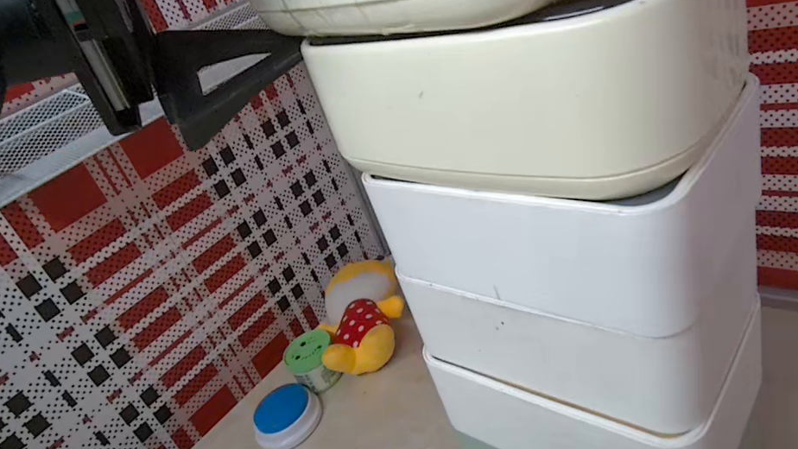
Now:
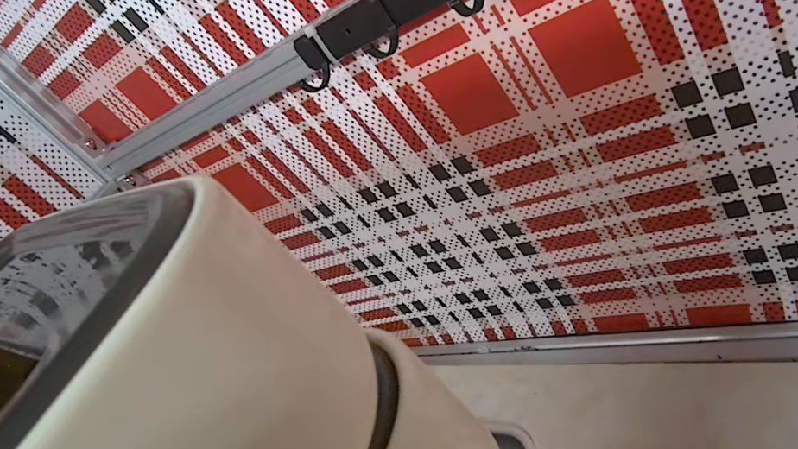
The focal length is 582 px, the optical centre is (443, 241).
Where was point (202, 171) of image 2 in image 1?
hidden
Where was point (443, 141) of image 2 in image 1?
hidden
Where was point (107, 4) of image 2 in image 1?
out of view
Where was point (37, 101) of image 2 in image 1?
out of view
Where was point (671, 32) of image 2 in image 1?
out of view
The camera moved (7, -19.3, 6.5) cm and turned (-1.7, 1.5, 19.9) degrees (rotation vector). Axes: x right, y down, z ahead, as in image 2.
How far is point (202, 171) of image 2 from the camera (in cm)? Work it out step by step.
Same point in image 1: hidden, so can't triangulate
Estimated depth ≈ 74.0 cm
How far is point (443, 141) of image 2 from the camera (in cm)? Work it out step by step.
Same point in image 1: hidden, so can't triangulate
Estimated depth ≈ 58.3 cm
